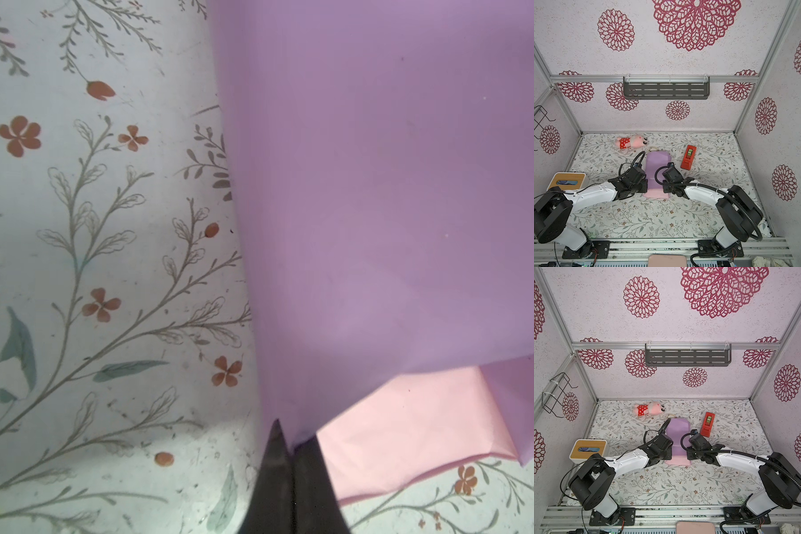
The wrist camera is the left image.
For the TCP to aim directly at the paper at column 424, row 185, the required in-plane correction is 1.6 inches right and 2.6 inches up.
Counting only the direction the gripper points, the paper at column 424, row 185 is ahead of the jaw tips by 1.2 inches.
